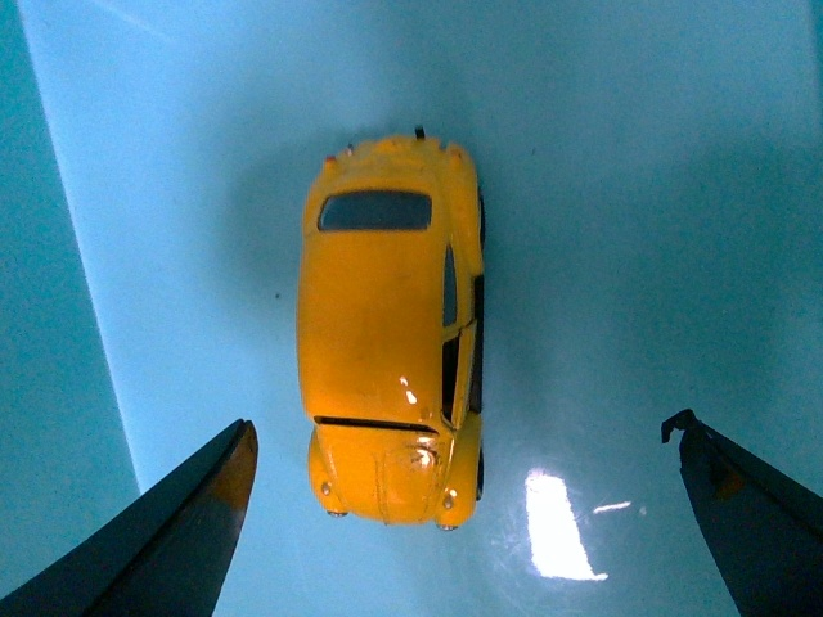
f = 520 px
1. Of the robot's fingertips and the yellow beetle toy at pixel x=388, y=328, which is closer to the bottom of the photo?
the robot's fingertips
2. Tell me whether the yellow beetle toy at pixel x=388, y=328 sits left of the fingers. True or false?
true
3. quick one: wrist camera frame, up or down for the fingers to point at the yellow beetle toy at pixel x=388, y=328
up
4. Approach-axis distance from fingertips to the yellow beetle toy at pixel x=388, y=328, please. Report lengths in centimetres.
1.7 centimeters
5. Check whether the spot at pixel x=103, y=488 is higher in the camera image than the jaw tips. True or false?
false
